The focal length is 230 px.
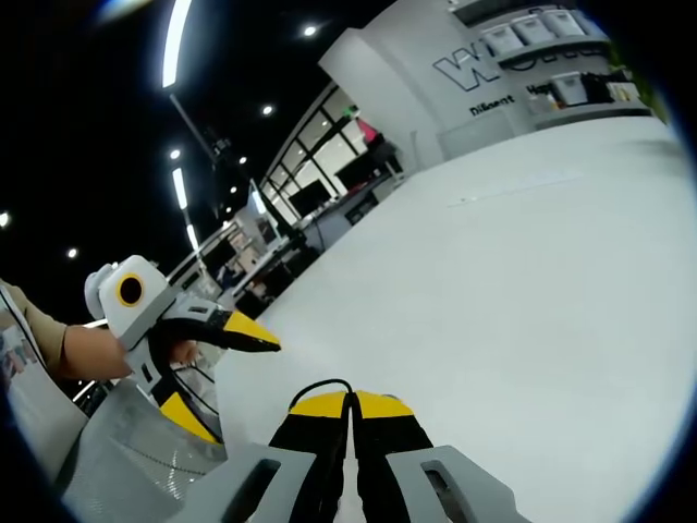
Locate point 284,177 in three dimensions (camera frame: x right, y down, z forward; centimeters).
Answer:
(-136.6, -206.1, 428.3)

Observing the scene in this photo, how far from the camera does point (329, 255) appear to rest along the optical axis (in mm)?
711

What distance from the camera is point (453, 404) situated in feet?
0.435

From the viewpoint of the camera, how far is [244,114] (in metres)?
2.308

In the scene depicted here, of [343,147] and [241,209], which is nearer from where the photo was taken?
[343,147]

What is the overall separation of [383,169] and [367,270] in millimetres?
2185

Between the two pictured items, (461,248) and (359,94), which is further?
(359,94)

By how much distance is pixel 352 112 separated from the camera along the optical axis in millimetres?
2689

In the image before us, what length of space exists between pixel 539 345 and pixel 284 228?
0.779m

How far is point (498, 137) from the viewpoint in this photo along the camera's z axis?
29.15 inches

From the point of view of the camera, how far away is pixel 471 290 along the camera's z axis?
21.6 cm

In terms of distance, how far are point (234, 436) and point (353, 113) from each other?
11.669ft

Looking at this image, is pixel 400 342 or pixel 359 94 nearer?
pixel 400 342

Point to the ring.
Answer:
(323, 384)

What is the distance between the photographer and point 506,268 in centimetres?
20.2

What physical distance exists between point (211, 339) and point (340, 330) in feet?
0.606

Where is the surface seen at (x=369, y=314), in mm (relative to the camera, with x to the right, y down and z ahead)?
(24, 49, 300)

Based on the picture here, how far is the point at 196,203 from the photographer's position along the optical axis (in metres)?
3.239
